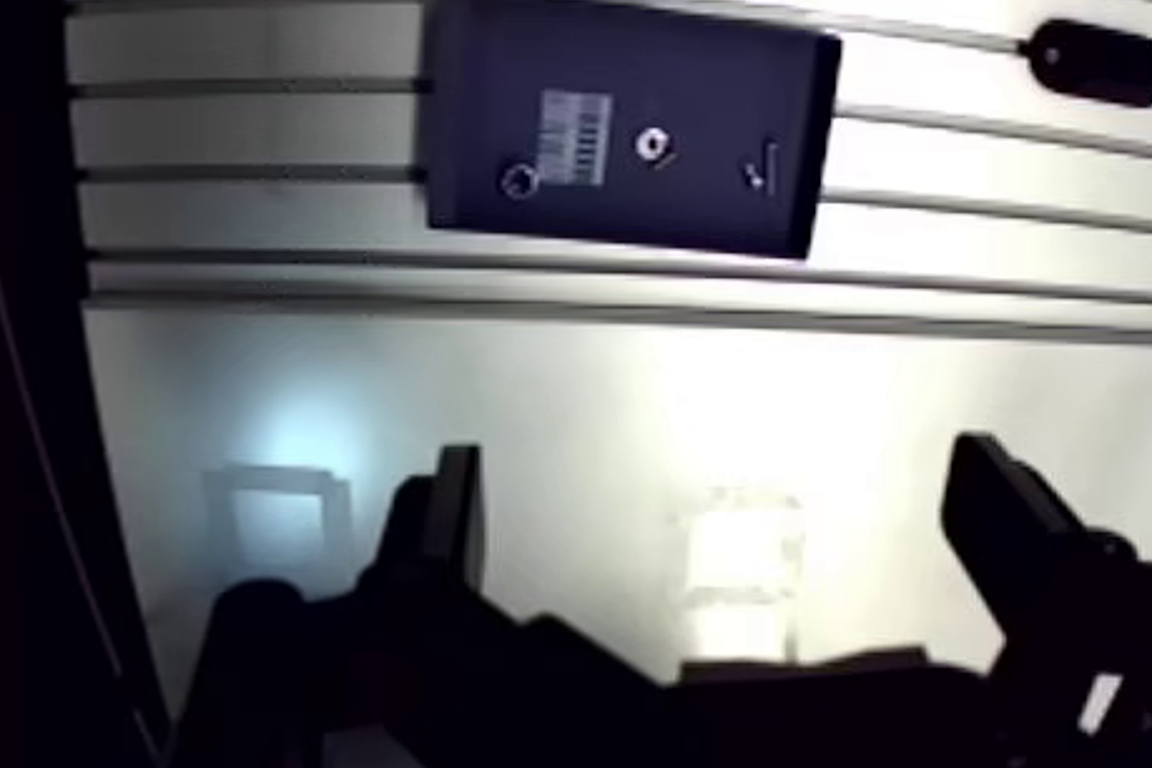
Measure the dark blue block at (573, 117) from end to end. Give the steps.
Actual span ≈ 21.5 cm
Edge pixels: (424, 105), (827, 140)
Apparent span = √((827 - 424)² + (140 - 105)²) = 405 px
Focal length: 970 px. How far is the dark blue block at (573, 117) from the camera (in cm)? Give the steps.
Distance = focal length · actual span / apparent span = 970 · 21.5 / 405 = 51.5 cm
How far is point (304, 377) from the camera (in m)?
0.560
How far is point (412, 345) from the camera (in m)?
0.553
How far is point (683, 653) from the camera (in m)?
0.658
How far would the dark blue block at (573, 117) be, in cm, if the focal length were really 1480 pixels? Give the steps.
Distance = focal length · actual span / apparent span = 1480 · 21.5 / 405 = 78.6 cm
